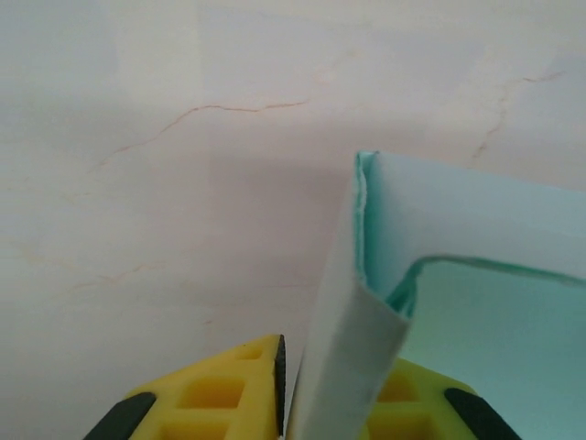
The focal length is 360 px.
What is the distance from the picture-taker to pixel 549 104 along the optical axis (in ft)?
0.893

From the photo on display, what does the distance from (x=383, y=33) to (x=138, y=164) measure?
0.215 meters

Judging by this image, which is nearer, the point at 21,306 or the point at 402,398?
the point at 402,398

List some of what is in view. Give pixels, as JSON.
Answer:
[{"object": "paper box", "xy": [356, 340]}]

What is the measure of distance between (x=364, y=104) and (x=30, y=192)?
202mm

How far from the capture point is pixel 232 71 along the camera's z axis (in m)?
0.240

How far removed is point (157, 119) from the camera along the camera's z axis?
0.211 metres

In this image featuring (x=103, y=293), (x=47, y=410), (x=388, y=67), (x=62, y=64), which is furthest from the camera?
(x=388, y=67)

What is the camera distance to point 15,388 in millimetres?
139

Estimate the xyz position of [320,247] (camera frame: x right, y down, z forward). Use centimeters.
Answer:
(1.4, 1.5, 18.7)

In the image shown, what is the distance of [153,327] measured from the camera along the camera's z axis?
0.514 feet

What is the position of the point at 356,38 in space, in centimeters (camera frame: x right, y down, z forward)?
(4.9, -13.9, 27.7)

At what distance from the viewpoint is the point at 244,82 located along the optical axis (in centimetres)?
23.7

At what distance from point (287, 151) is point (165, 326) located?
4.59 inches

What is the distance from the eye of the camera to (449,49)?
28.7 centimetres

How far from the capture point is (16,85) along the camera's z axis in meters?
0.209

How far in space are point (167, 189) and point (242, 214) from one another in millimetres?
42
